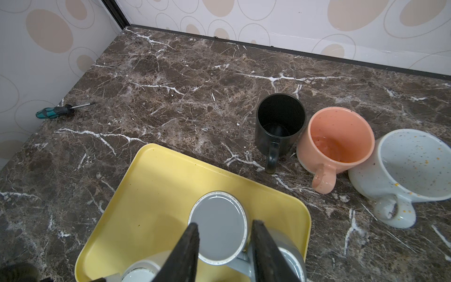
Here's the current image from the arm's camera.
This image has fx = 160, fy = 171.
To tow the orange mug at (336, 144) further from the centre of the photo, which side of it should the rope be tied to, right or left?
(A) left
(B) right
Answer: (B)
Moving the yellow tray at (141, 224) away from the photo's centre by pulling: which side is the puller on, right or left?
(A) left
(B) right
Answer: (A)
